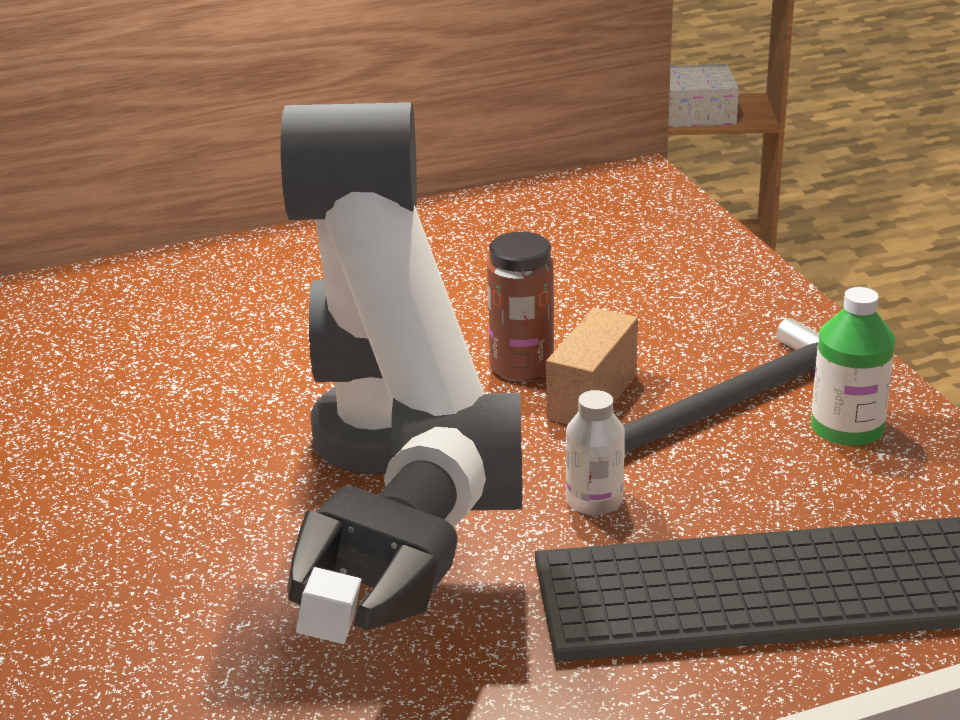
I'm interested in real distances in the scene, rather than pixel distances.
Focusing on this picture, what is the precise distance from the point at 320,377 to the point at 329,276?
116 millimetres

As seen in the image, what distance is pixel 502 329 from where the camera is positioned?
1.644 meters

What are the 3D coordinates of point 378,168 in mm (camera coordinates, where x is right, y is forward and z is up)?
(-81, 1321, 153)

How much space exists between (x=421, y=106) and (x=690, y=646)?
2.911 feet

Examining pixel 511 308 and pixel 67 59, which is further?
pixel 67 59

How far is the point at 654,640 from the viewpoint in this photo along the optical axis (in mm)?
1315

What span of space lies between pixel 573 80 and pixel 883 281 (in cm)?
192.5

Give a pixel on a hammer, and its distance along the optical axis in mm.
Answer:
[730,388], 1611 mm

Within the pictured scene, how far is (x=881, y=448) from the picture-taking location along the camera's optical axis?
155.9 cm

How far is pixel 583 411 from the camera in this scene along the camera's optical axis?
1.443 metres

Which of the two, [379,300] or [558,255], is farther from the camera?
[558,255]

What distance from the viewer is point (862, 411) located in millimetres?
1544

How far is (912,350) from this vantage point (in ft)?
11.556

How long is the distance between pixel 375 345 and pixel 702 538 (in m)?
0.333

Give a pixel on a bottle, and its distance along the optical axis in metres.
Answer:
[595, 456], 1.448 metres

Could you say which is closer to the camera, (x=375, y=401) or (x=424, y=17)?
(x=375, y=401)

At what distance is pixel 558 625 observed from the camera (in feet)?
4.374

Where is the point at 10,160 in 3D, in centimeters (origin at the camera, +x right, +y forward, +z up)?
(-52.2, 183.6, 22.2)

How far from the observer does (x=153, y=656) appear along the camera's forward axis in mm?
1335
